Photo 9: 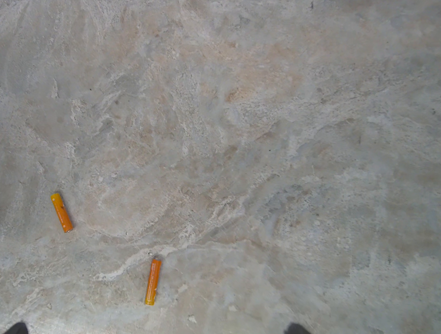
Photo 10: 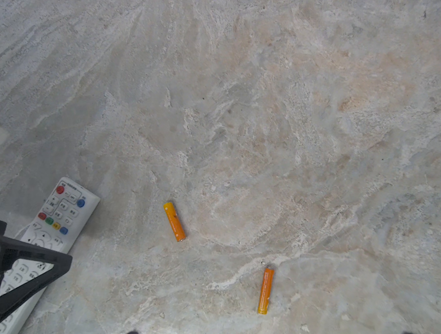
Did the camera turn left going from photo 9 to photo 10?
Yes.

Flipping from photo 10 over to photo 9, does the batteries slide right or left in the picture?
Left.

